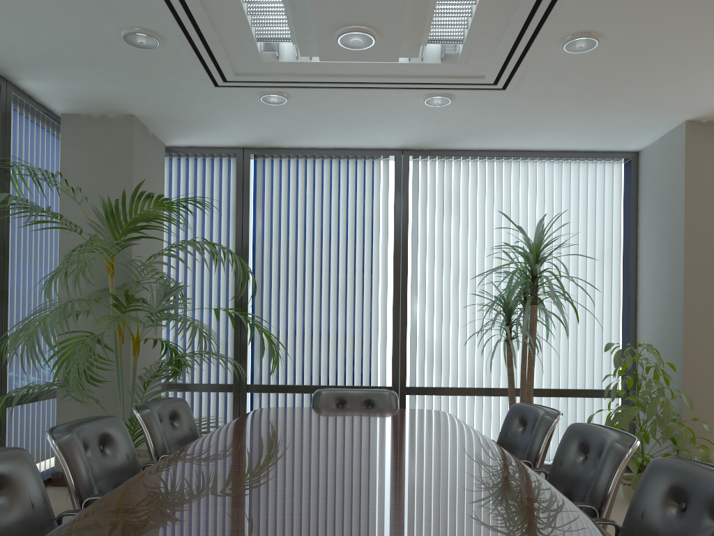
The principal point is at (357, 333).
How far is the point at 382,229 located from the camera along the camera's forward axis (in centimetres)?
598

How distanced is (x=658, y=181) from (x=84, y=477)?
5.16 m

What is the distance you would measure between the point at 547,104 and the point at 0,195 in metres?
3.81

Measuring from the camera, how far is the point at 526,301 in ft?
17.5

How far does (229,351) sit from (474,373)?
239 cm

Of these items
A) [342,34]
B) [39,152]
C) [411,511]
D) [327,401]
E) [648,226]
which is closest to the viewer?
[411,511]

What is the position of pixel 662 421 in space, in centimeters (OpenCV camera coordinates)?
(226, 65, 455)

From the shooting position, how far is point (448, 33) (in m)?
3.70

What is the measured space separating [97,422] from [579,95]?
12.9ft

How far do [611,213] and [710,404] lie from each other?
201cm

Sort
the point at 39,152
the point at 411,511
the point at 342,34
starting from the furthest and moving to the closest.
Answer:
the point at 39,152
the point at 342,34
the point at 411,511

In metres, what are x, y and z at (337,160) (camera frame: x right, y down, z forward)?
(-0.19, -1.67, 5.95)

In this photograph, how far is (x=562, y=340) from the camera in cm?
595

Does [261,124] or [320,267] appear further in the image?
[320,267]

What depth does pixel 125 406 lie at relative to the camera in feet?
16.5

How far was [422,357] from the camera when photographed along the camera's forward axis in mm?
5941

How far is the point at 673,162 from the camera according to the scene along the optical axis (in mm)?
5176

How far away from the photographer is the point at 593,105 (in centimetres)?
469

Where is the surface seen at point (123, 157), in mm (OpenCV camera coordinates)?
(-1912, -1438, 5026)

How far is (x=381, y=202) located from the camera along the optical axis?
601cm

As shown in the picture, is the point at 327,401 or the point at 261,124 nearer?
the point at 327,401

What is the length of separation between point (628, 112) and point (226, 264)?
12.3 feet

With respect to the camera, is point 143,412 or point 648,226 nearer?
point 143,412
